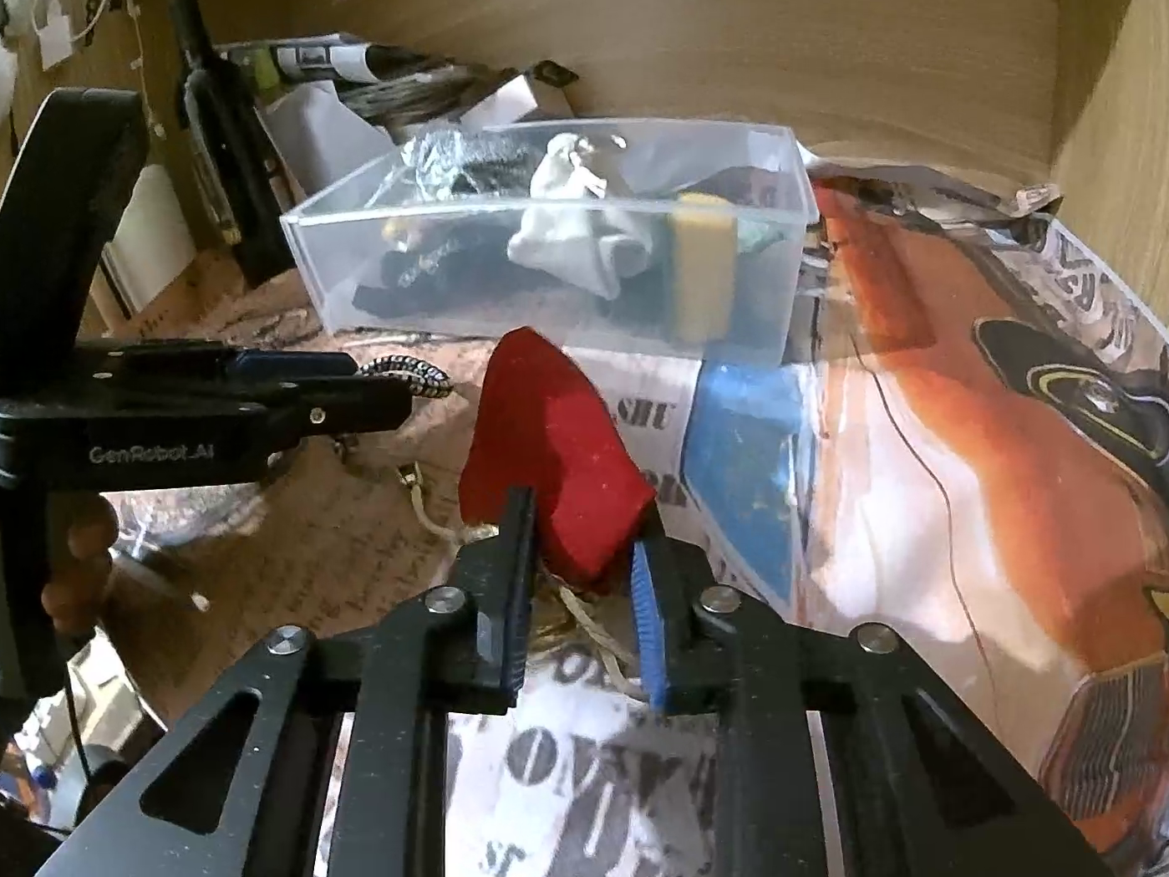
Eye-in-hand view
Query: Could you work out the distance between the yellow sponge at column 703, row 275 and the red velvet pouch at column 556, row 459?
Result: About 10.7 cm
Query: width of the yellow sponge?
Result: About 2.5 cm
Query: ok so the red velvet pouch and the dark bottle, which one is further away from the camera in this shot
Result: The dark bottle
